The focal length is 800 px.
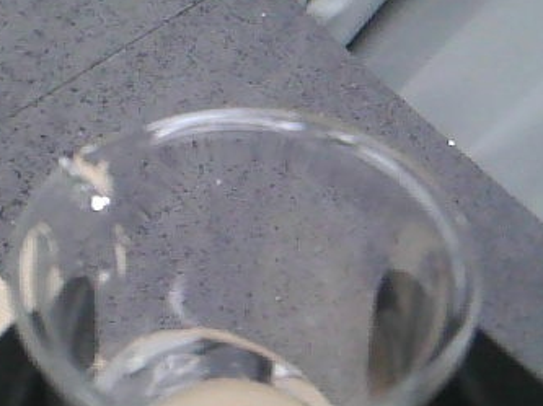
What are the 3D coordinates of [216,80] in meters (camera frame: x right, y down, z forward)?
(-0.033, -0.072, 0.467)

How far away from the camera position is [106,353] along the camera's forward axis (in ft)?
0.387

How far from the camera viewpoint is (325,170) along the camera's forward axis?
0.334ft

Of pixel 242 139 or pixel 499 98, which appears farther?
pixel 499 98

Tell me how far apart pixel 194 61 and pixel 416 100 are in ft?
0.630

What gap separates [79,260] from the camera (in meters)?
0.100

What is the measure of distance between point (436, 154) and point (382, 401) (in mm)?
473

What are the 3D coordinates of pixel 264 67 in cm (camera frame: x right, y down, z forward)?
(-0.4, -8.5, 49.7)

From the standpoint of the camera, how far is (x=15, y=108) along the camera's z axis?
37.8cm

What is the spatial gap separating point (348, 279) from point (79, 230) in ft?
0.123

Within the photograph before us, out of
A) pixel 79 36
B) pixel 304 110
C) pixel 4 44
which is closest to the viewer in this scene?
pixel 4 44

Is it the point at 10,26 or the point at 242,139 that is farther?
the point at 10,26

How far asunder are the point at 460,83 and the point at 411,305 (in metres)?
0.478

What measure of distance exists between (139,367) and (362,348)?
1.35 inches

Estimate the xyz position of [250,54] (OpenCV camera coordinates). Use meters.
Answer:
(-0.013, -0.094, 0.498)

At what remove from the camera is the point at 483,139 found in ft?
1.825

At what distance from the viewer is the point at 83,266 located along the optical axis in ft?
0.335

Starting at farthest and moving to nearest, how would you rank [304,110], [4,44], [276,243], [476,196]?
[476,196] > [304,110] > [4,44] > [276,243]

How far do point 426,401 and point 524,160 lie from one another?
0.476 meters

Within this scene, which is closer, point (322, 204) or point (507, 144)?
point (322, 204)

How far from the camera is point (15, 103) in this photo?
0.379 metres

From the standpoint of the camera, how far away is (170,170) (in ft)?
0.333

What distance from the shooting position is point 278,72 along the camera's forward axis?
1.644 feet
